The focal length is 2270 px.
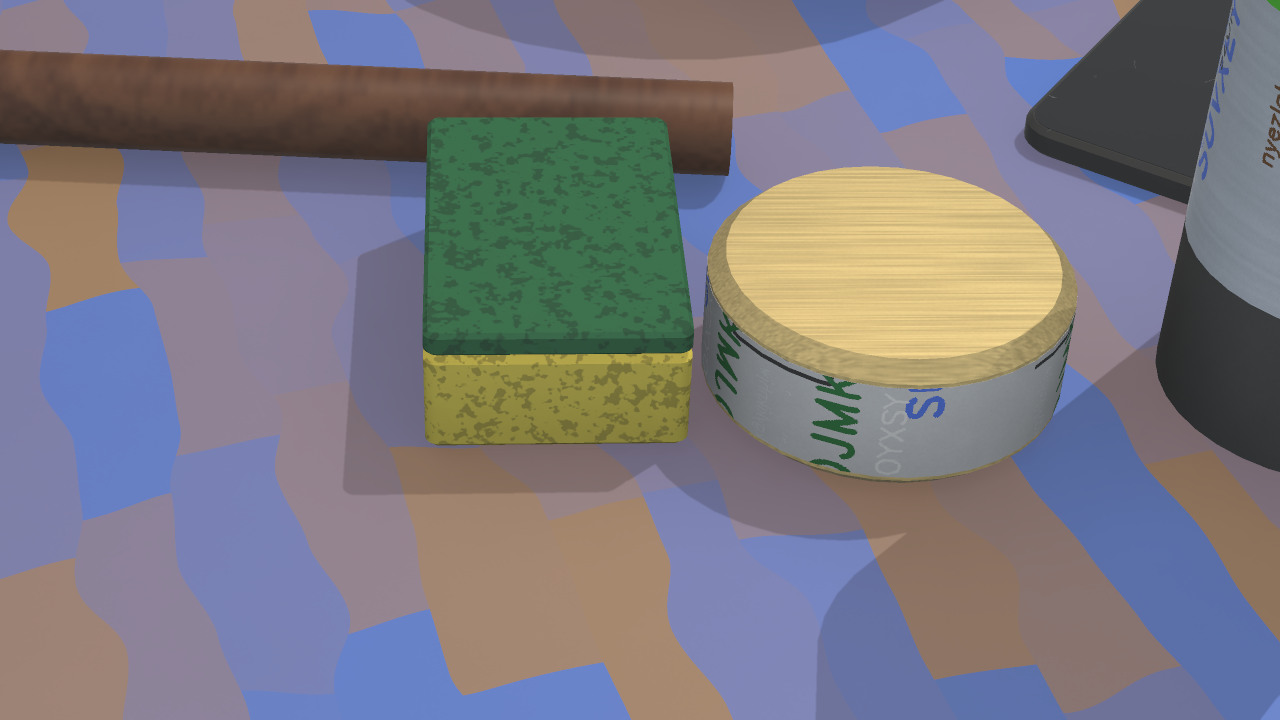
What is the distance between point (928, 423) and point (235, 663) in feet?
0.51

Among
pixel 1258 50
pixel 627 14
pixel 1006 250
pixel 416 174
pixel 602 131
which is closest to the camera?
pixel 1258 50

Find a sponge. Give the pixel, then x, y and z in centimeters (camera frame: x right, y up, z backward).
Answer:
(554, 283), at (-1.9, 1.7, -51.1)

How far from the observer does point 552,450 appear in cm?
51.6

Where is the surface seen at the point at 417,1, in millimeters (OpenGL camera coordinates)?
(-67, 107, -680)

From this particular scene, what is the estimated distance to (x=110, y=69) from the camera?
23.36 inches

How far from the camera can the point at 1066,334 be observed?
50.9 cm

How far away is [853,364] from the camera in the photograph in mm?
491

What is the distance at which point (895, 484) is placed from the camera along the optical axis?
0.51m

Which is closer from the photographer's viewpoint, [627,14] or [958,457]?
[958,457]

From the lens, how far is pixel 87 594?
0.47m

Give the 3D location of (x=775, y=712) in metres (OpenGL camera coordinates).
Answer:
(0.027, -0.070, -0.453)

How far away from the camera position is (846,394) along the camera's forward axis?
493mm

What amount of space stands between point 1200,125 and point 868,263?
15.3cm

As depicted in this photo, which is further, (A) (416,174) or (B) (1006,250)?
(A) (416,174)

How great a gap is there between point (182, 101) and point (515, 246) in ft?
0.40

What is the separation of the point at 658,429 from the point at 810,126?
14.9cm

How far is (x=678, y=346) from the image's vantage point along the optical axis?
1.640 feet
